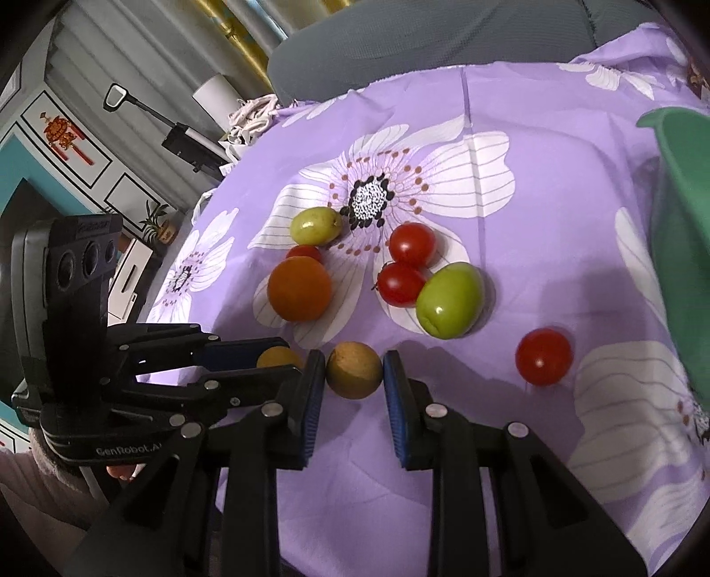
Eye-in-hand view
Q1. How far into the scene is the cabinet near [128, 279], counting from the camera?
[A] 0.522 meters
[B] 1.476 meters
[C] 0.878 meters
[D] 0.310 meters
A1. [B] 1.476 meters

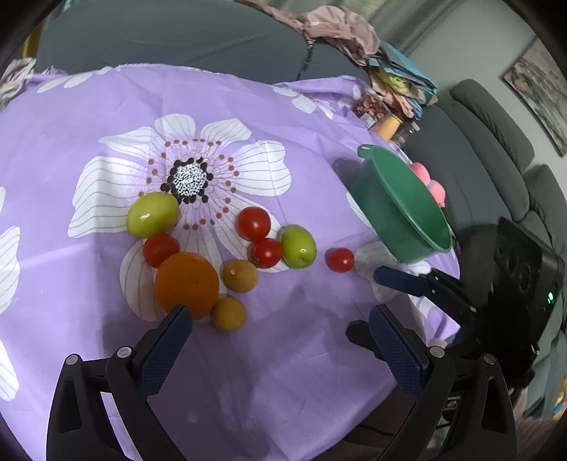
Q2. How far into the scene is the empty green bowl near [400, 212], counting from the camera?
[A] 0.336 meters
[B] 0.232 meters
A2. [B] 0.232 meters

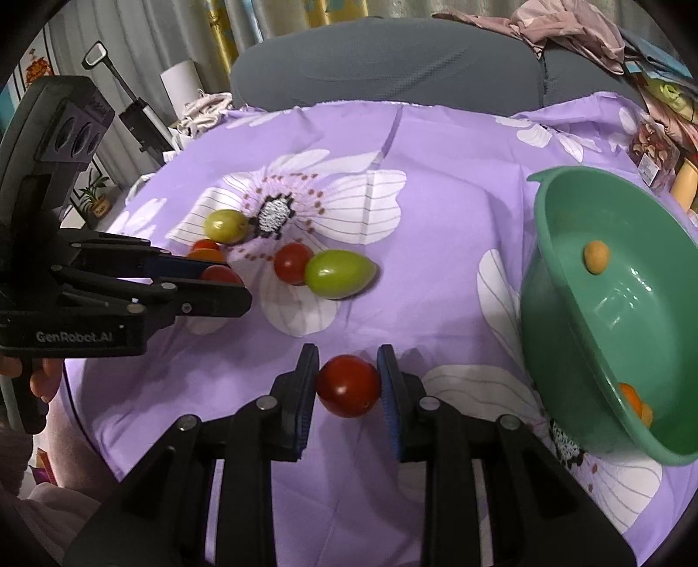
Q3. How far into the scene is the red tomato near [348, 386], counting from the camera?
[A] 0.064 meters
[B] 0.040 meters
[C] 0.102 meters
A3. [C] 0.102 meters

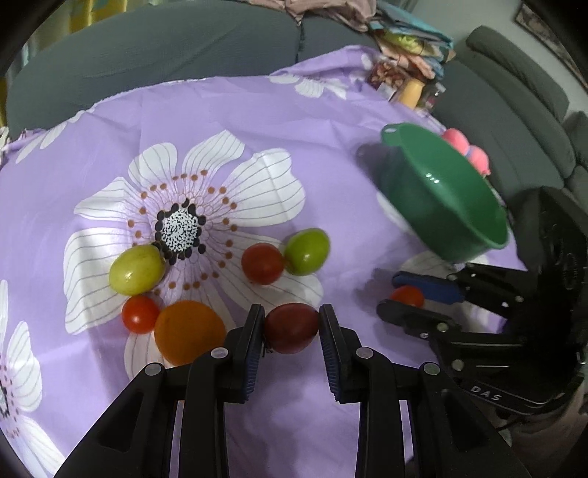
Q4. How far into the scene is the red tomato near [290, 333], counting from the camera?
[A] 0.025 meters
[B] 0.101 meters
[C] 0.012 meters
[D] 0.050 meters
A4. [B] 0.101 meters

